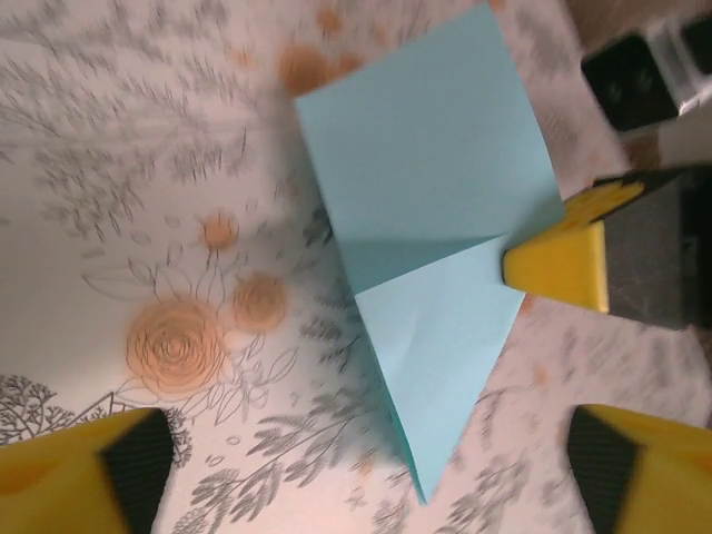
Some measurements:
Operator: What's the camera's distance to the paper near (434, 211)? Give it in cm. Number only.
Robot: 18.1
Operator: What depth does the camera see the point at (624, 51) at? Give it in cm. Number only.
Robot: 18.0
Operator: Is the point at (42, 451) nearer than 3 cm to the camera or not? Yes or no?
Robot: no
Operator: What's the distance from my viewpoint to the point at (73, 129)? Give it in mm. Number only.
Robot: 175
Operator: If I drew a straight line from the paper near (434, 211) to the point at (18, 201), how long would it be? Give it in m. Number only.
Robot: 0.159
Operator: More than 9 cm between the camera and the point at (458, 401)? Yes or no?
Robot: yes
